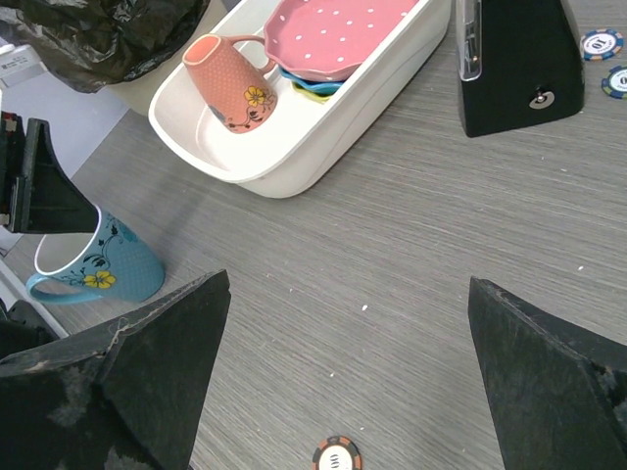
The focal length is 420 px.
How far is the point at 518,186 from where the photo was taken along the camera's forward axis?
0.352 metres

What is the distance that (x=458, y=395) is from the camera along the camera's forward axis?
29.8cm

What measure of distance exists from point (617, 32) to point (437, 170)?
0.718 ft

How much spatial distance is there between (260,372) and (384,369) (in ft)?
0.386

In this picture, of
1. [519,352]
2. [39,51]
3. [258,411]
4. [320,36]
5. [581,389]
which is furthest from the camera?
[39,51]

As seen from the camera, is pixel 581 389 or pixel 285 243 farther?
pixel 285 243

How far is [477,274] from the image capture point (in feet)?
1.092

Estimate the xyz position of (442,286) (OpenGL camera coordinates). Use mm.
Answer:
(107, -43, -343)

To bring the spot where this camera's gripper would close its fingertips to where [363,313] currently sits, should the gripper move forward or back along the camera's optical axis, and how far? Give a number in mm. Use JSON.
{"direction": "forward", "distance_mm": 216}

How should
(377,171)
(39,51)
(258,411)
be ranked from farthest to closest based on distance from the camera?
1. (39,51)
2. (377,171)
3. (258,411)

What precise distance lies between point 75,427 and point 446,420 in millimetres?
277

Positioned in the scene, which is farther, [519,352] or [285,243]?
[285,243]

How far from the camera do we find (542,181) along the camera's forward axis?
0.344 metres

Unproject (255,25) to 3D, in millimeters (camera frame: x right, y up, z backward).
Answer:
(-79, 288, -591)

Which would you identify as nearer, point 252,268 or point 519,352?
point 519,352

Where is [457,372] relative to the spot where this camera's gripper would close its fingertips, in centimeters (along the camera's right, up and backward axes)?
(9.5, -8.6, -15.7)

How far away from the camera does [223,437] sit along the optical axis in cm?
37.2

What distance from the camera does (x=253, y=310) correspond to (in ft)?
1.385

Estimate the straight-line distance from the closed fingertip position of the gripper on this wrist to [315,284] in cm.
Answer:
25.5

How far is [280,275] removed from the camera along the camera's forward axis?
427mm

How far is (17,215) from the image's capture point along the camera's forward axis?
1.236 feet

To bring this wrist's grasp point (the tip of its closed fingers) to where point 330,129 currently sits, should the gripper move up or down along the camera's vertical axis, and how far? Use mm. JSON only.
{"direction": "up", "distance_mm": 119}

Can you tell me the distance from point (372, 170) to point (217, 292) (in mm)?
320

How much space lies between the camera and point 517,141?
37.3 cm

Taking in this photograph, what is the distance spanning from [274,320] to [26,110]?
0.594 meters

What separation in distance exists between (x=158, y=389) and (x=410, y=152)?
0.369 metres

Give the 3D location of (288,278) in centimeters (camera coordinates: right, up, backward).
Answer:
(-2.4, -4.3, -42.1)
